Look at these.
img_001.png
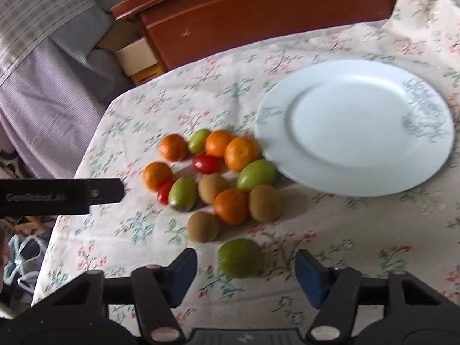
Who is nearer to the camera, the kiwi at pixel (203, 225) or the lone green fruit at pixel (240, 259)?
Measured from the camera, the closer of the kiwi at pixel (203, 225) and the lone green fruit at pixel (240, 259) is the lone green fruit.
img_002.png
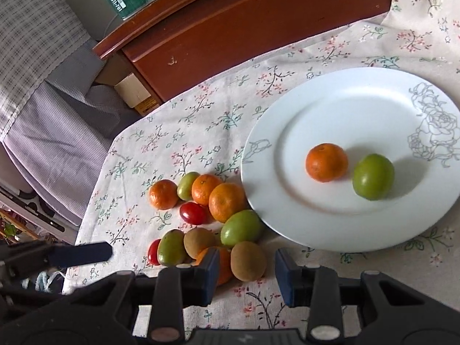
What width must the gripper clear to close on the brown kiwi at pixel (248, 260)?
From the image, the width of the brown kiwi at pixel (248, 260) is estimated at 26 millimeters.
